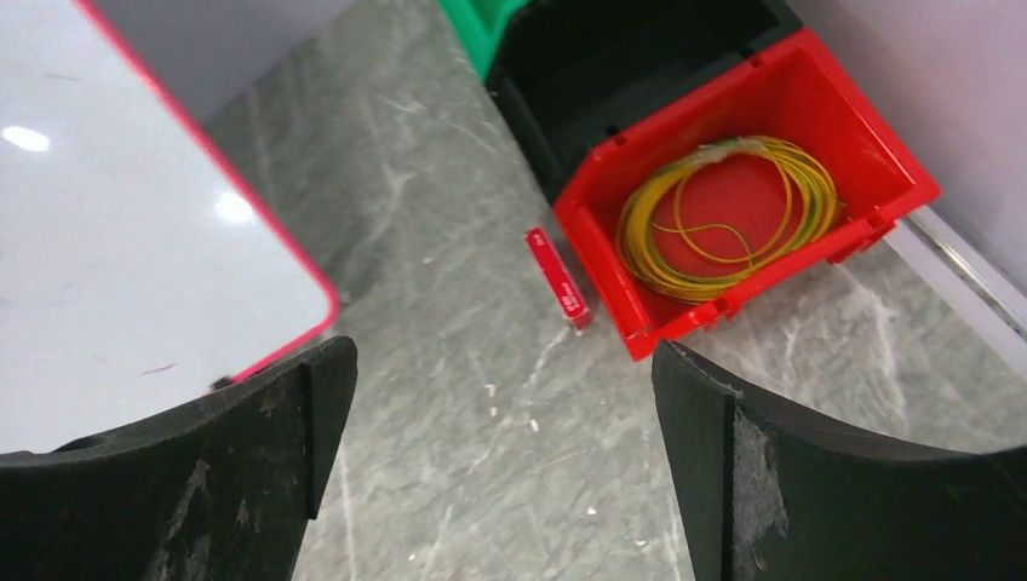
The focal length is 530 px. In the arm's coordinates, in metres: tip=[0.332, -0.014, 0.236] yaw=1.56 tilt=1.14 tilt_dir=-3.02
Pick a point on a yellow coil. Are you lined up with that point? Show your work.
Yellow coil: pixel (693, 289)
Where the gripper would land if it went straight down: (606, 395)
Offset right in the picture ~ 0.062 m
Offset up in the picture ~ 0.067 m
Picture right, in the arm's axes = (cos(yaw), sin(yaw)) = (cos(1.56), sin(1.56)) = (0.011, 1.000)
Picture up, in the arm's axes = (-sin(yaw), cos(yaw)) = (-1.000, 0.011)
Move = offset right * picture right + offset up * picture up = 0.062 * (0.011, 1.000) + 0.067 * (-1.000, 0.011) = (-0.066, 0.063) m
New position = tip + move = (0.332, -0.014) + (-0.066, 0.063) = (0.266, 0.049) m
Distance to move = sqrt((-0.066)**2 + 0.063**2) = 0.091 m
Lined up (within 0.02 m)? 0.091 >= 0.02, so no
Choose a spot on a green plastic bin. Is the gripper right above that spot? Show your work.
Green plastic bin: pixel (482, 33)
Where the gripper would land if it went straight down: (606, 395)
Offset right in the picture ~ -0.077 m
Offset up in the picture ~ 0.269 m
Picture right, in the arm's axes = (cos(yaw), sin(yaw)) = (cos(1.56), sin(1.56)) = (0.011, 1.000)
Picture up, in the arm's axes = (-sin(yaw), cos(yaw)) = (-1.000, 0.011)
Move = offset right * picture right + offset up * picture up = -0.077 * (0.011, 1.000) + 0.269 * (-1.000, 0.011) = (-0.270, -0.074) m
New position = tip + move = (0.332, -0.014) + (-0.270, -0.074) = (0.062, -0.088) m
Distance to move = sqrt((-0.270)**2 + (-0.074)**2) = 0.280 m
Lined up (within 0.02 m)? 0.280 >= 0.02, so no
